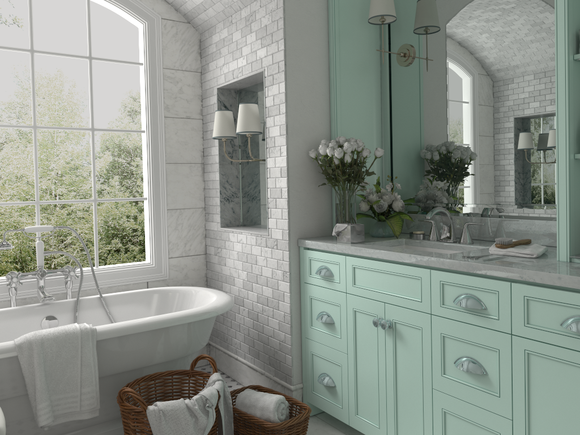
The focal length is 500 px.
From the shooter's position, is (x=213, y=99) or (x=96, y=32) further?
(x=96, y=32)

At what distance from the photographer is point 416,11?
3280mm

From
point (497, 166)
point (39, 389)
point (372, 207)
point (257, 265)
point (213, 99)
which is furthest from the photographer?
point (213, 99)

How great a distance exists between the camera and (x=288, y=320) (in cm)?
320

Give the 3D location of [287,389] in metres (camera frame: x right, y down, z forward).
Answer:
(-0.02, 1.25, 3.25)

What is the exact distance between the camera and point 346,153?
299 centimetres

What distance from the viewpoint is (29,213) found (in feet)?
26.2

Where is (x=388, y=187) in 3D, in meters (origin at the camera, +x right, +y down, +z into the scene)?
(0.62, -0.05, 3.18)

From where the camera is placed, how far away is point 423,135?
3259mm

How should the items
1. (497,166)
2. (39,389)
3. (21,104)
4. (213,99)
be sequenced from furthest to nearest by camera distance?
1. (21,104)
2. (213,99)
3. (497,166)
4. (39,389)

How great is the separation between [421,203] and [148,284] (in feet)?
7.04

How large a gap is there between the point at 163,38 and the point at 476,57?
7.72 feet

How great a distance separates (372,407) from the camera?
2.71m

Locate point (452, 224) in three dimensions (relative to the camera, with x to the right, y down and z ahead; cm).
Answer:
(93, 16, 287)

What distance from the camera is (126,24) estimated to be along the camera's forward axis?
29.0 ft

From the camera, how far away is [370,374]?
8.90 ft

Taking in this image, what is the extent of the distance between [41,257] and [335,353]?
2.00 m

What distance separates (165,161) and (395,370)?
2367 millimetres

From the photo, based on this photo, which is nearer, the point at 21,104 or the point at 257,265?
the point at 257,265

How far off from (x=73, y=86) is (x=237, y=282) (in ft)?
20.1

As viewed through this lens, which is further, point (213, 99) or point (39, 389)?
point (213, 99)

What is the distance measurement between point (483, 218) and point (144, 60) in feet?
8.89

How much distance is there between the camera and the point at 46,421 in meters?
2.34
